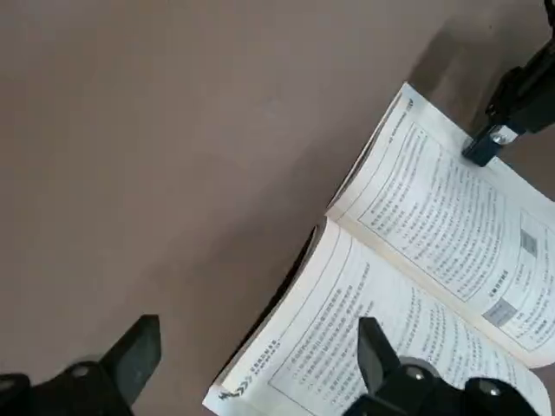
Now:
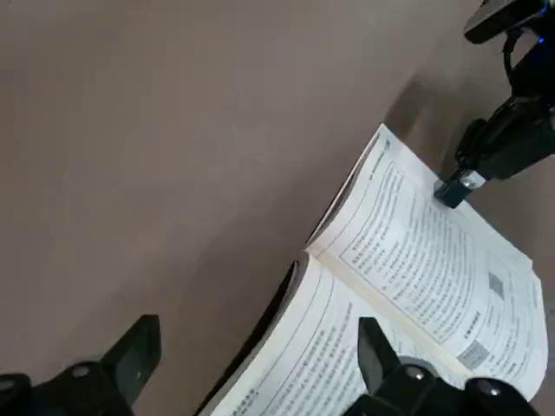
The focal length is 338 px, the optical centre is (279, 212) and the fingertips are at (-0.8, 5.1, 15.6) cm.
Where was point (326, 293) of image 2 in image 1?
[343, 254]
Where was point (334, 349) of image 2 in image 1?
[350, 305]
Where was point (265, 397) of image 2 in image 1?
[286, 347]
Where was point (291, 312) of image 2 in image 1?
[308, 273]
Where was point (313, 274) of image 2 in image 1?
[330, 237]
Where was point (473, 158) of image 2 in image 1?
[504, 111]
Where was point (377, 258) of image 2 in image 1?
[397, 220]
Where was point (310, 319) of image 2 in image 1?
[327, 278]
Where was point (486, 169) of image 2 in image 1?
[518, 122]
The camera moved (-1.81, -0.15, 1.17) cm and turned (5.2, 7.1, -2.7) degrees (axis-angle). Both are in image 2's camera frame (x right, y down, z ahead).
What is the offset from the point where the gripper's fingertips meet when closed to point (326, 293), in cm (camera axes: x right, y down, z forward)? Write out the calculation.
In image 1: (343, 254)
Lens distortion: small
Corrected for the turn = (343, 254) rotated by (-5.2, -7.1, 2.7) degrees = (298, 287)
Parallax in x = 298 - 326 = -28 px
Pixels from centre = 298 - 279 = 19 px
Depth = (focal length * move right - pixels from centre * move ahead) / parallax = (338 * (-1.81) - 19 * 1.17) / (-28) = (-611.78 - 22.23) / (-28) = -634.01 / (-28) = 22.6 cm
Right of the camera = (x - centre x) * depth / focal length = (326 - 279) * 22.6 / 338 = 3.1 cm
Down from the camera = (y - centre y) * depth / focal length = (293 - 212) * 22.6 / 338 = 5.4 cm
From the fingertips = (right, down, depth) - fingertips = (3.1, 5.4, 22.6) - (-0.8, 5.1, 15.6) = (3.9, 0.3, 7.0) cm
Between the fingers? no
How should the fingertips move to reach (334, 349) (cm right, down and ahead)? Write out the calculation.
In image 1: (350, 305)
Lens distortion: small
Corrected for the turn = (350, 305) rotated by (-5.2, -7.1, 2.7) degrees = (303, 339)
Parallax in x = 303 - 334 = -31 px
Pixels from centre = 303 - 279 = 24 px
Depth = (focal length * move right - pixels from centre * move ahead) / parallax = (338 * (-1.81) - 24 * 1.17) / (-31) = (-611.78 - 28.08) / (-31) = -639.86 / (-31) = 20.6 cm
Right of the camera = (x - centre x) * depth / focal length = (334 - 279) * 20.6 / 338 = 3.4 cm
Down from the camera = (y - centre y) * depth / focal length = (349 - 212) * 20.6 / 338 = 8.3 cm
From the fingertips = (right, down, depth) - fingertips = (3.4, 8.3, 20.6) - (-0.8, 5.1, 15.6) = (4.2, 3.2, 5.0) cm
Between the fingers? no
